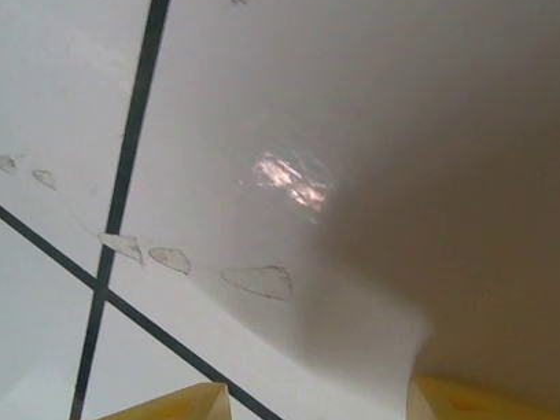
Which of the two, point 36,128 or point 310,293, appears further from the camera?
point 36,128

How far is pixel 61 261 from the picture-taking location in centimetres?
13.0

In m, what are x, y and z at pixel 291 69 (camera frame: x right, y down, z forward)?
(0.002, -0.021, 0.082)

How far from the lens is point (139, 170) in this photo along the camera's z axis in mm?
106

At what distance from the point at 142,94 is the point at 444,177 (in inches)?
2.19

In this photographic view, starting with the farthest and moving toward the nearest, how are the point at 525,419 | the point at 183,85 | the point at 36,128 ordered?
the point at 36,128
the point at 183,85
the point at 525,419

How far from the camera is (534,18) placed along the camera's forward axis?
2.49 inches

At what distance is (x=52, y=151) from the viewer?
0.117m

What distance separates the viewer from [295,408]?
108 mm

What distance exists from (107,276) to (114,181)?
25 millimetres

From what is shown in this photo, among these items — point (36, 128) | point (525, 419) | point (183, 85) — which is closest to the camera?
point (525, 419)

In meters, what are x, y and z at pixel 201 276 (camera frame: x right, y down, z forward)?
(-0.015, 0.013, 0.108)

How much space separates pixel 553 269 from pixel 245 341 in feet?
0.196

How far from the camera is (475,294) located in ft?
0.262

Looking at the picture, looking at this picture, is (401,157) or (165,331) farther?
(165,331)

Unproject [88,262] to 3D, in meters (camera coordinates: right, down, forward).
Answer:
(-0.043, 0.012, 0.125)

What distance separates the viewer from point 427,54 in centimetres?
7.1

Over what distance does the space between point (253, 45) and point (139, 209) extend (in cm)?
4.3

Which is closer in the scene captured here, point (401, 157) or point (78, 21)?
point (401, 157)

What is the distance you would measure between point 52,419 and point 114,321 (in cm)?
5.6

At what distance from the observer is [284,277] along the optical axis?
0.097 metres

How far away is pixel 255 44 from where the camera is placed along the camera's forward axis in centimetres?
8.4
